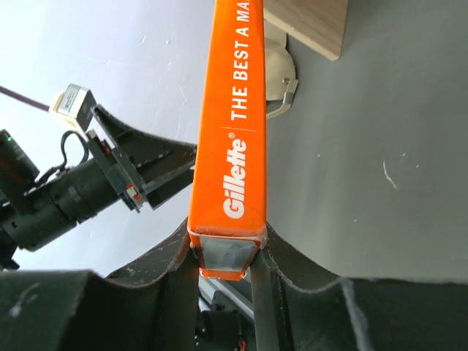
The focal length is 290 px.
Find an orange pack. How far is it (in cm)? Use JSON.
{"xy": [228, 206], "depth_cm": 8.9}
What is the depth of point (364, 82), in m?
0.387
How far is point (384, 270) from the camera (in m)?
0.299
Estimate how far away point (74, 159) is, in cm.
63.4
